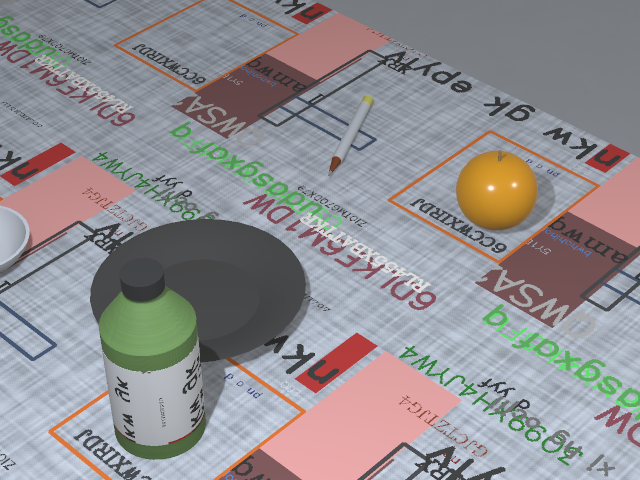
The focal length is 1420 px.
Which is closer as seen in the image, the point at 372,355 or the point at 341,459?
the point at 341,459

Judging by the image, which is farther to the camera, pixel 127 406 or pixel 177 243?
pixel 177 243

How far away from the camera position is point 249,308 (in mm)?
1149

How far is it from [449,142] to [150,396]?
458 millimetres

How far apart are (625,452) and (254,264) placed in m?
0.343

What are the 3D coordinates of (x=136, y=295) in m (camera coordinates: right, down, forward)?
(-0.123, 0.037, 0.955)

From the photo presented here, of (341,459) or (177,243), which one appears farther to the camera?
(177,243)

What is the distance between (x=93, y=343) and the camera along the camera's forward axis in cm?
112.6

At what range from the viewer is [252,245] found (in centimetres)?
119.6

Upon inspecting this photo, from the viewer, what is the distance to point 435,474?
101.8 cm

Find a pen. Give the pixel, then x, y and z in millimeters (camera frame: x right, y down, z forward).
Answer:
(350,133), at (28, -99, 1322)

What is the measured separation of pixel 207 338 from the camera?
1.123 m

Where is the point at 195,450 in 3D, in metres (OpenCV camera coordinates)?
(-0.091, 0.154, 1.039)

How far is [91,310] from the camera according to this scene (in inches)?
45.49

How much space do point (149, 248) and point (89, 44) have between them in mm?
354

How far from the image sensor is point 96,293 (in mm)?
1147

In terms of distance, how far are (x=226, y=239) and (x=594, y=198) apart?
0.329m

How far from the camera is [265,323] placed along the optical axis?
3.688 ft
